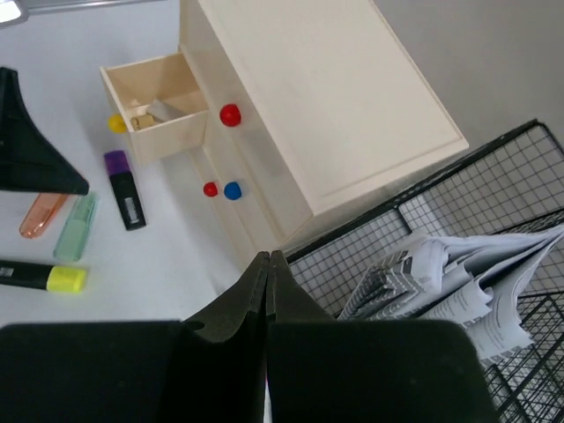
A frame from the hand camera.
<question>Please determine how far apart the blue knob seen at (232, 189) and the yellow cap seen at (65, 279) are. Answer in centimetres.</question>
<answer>21.0 cm</answer>
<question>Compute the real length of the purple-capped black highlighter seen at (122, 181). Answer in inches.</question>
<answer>4.2 in</answer>
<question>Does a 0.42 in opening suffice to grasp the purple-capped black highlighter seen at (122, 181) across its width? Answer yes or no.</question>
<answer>no</answer>
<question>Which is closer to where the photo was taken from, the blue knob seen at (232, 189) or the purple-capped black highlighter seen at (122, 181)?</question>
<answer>the blue knob</answer>
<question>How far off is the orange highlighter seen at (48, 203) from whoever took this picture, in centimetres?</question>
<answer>39.8 cm</answer>
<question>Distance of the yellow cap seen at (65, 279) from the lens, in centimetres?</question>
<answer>37.4 cm</answer>
